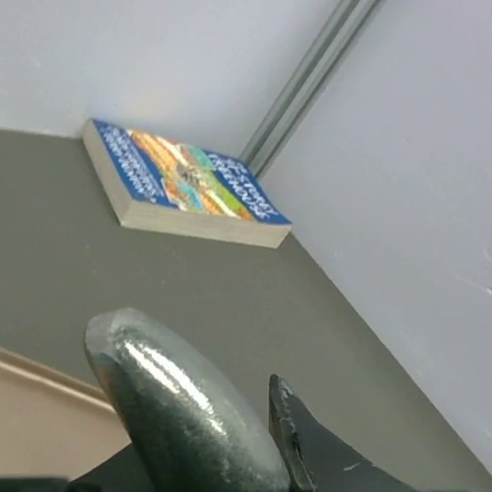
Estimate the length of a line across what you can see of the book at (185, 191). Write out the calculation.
Actual span ~ 20.6 cm
Endpoints: (97, 169), (285, 217)
Span in the image = sqrt((285 - 97)**2 + (217 - 169)**2) = 194 px
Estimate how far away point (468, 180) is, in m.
0.54
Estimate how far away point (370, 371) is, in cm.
53.0
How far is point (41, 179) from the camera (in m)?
0.45
